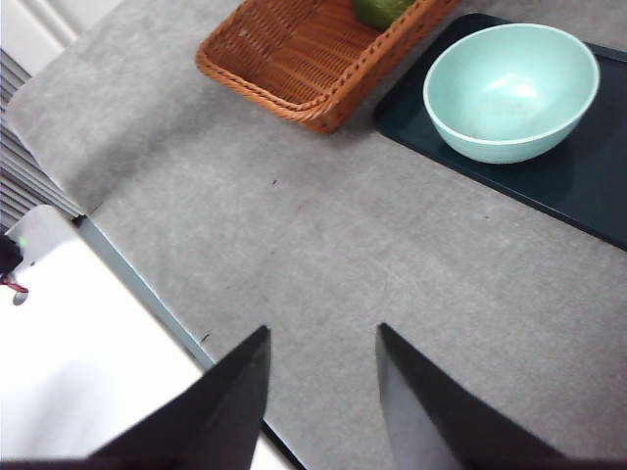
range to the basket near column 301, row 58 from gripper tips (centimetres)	43
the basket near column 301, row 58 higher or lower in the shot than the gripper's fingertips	higher
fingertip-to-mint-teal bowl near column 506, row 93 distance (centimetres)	33
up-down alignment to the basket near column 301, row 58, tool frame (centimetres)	up: 8
